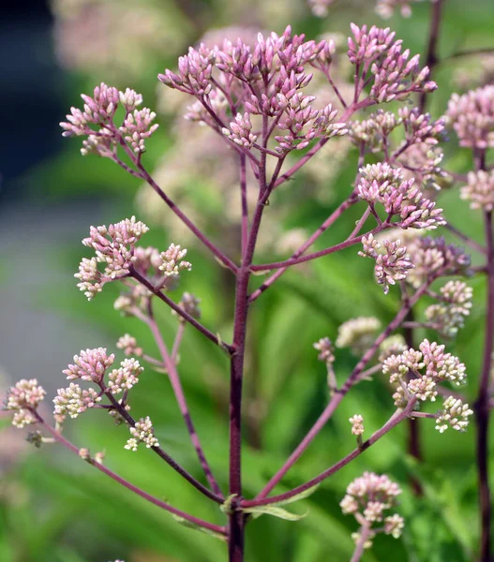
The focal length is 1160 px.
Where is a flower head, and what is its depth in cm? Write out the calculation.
Position in the image: (109, 254)
Opposite edges: (82, 290), (135, 217)
Span in the image = sqrt((135 - 82)^2 + (290 - 217)^2) = 90 px
Actual span ≈ 3.0 cm
Depth = focal length * actual span / span in the image = 1160 * 3.0 / 90 = 38.7 cm
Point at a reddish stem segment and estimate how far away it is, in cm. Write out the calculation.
Position in the image: (340, 393)
Opposite edges: (261, 498), (428, 281)
Span in the image = sqrt((428 - 261)^2 + (498 - 281)^2) = 274 px
Actual span ≈ 10.3 cm
Depth = focal length * actual span / span in the image = 1160 * 10.3 / 274 = 43.6 cm
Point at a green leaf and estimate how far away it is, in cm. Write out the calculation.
Position in the image: (274, 512)
Opposite edges: (242, 509), (306, 516)
Span in the image = sqrt((306 - 242)^2 + (516 - 509)^2) = 64 px
Actual span ≈ 2.2 cm
Depth = focal length * actual span / span in the image = 1160 * 2.2 / 64 = 39.9 cm
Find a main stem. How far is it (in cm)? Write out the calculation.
Position in the image: (237, 419)
Opposite edges: (234, 559), (243, 267)
Span in the image = sqrt((243 - 234)^2 + (559 - 267)^2) = 292 px
Actual span ≈ 10.2 cm
Depth = focal length * actual span / span in the image = 1160 * 10.2 / 292 = 40.5 cm
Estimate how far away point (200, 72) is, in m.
0.387
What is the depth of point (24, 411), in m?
0.406
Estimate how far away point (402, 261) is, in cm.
38.2
